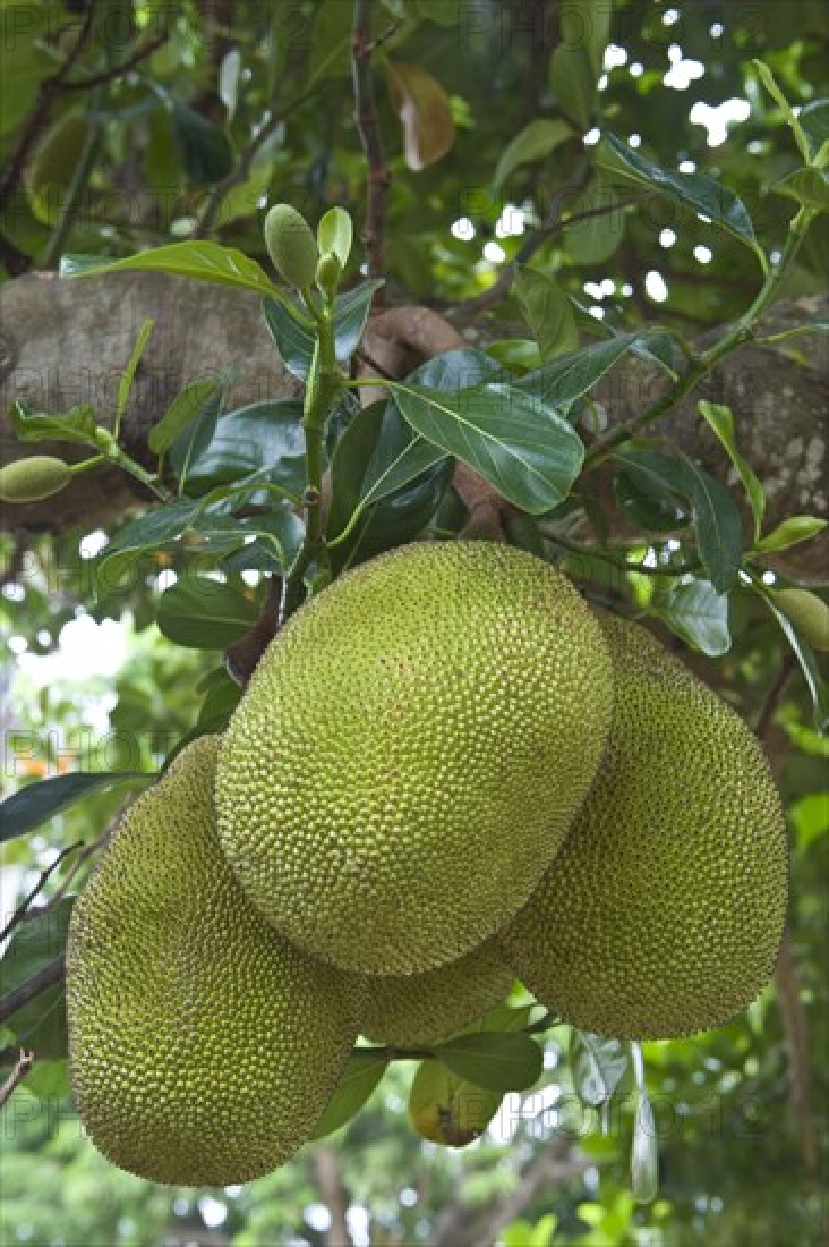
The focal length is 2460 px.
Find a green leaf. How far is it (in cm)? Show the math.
Location: (182, 266)
Edge pixels: (62, 259), (263, 270)
Span in the image = sqrt((263 - 62)**2 + (270 - 259)**2) = 201 px
True span ~ 14.1 cm
Distance = focal length * true span / span in the image = 2460 * 14.1 / 201 = 172.6 cm
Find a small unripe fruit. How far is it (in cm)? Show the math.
Location: (291, 245)
Edge pixels: (277, 205), (306, 289)
Span in the image = sqrt((306 - 277)**2 + (289 - 205)**2) = 89 px
True span ~ 5.9 cm
Distance = focal length * true span / span in the image = 2460 * 5.9 / 89 = 163.1 cm
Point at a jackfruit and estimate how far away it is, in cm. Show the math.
Location: (193, 1001)
Edge pixels: (152, 787), (229, 1182)
Span in the image = sqrt((229 - 152)**2 + (1182 - 787)**2) = 402 px
True span ~ 28.5 cm
Distance = focal length * true span / span in the image = 2460 * 28.5 / 402 = 174.4 cm
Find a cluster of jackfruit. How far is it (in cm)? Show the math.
Location: (415, 862)
Edge pixels: (75, 1032), (721, 706)
Span in the image = sqrt((721 - 75)**2 + (1032 - 706)**2) = 724 px
True span ~ 50.9 cm
Distance = focal length * true span / span in the image = 2460 * 50.9 / 724 = 172.9 cm
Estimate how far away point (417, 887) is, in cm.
164.7
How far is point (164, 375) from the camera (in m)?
2.49
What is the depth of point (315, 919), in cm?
166.7
